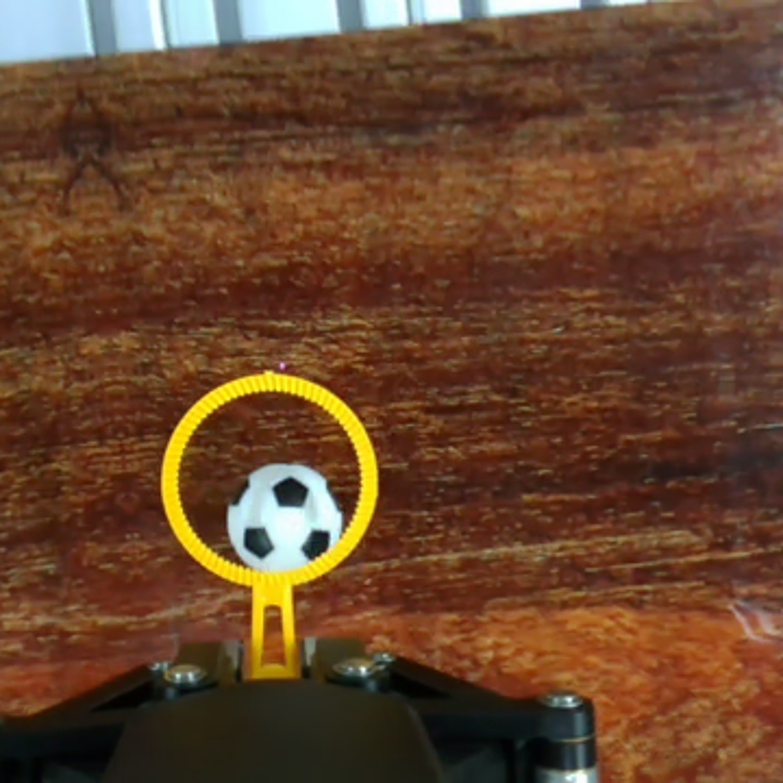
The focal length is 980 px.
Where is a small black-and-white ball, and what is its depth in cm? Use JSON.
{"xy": [286, 516], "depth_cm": 28.7}
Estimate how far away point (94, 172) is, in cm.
31.4
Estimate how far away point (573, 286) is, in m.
0.323
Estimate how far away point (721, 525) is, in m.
0.328
